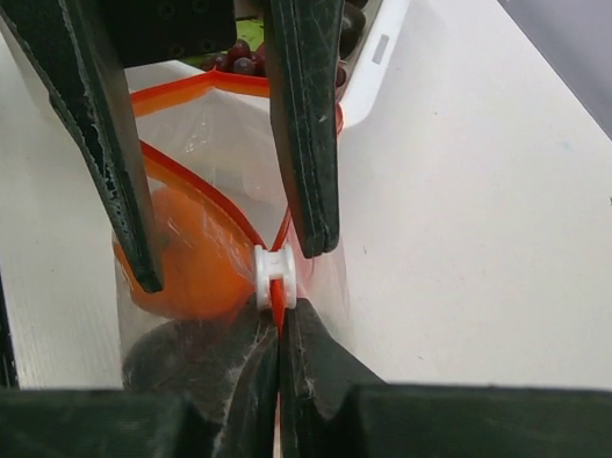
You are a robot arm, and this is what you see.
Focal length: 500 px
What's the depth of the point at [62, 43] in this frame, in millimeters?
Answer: 102 mm
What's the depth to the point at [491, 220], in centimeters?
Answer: 53.1 cm
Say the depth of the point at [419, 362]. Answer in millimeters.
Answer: 428 mm
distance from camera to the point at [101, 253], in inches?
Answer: 16.1 in
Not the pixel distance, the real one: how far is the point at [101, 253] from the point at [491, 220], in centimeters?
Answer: 38.5 cm
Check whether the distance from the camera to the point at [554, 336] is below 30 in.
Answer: Yes
